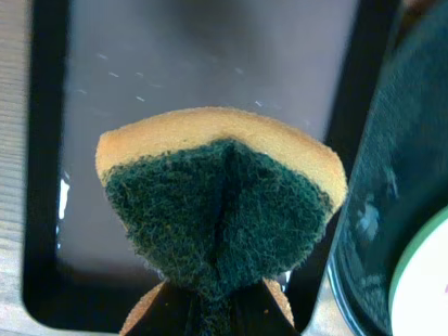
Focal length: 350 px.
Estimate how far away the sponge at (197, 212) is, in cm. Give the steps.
Real size ~ 4.5 cm
Edge pixels: (139, 254), (306, 135)
Size in the image = sqrt((306 - 139)**2 + (254 - 135)**2) = 205 px
Depth = focal length * real size / size in the image = 350 * 4.5 / 205 = 7.7 cm
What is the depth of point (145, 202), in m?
0.072
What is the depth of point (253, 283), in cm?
7.2
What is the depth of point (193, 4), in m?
0.212
